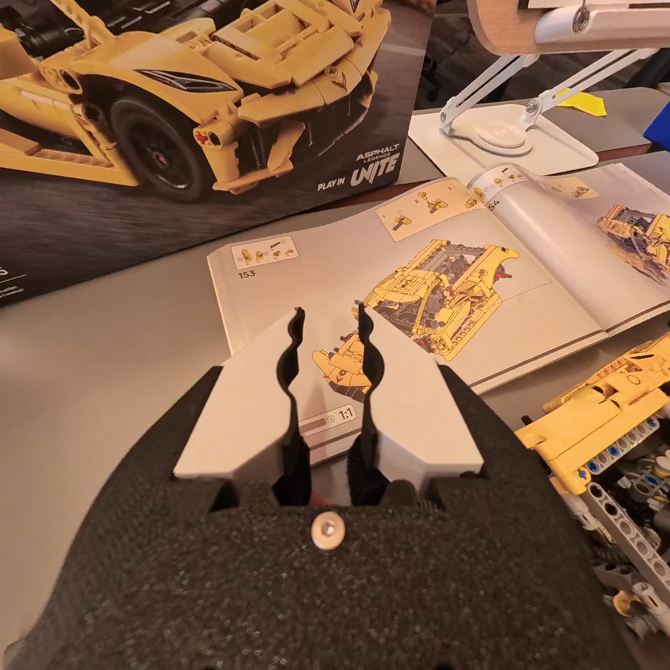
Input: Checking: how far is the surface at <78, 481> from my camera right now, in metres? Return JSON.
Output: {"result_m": 0.157}
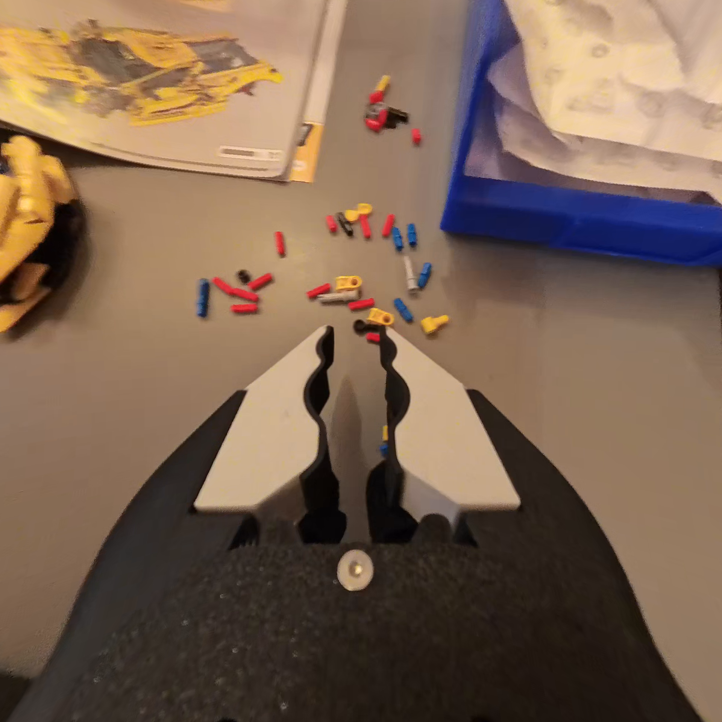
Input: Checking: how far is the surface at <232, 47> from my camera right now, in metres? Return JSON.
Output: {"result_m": 0.231}
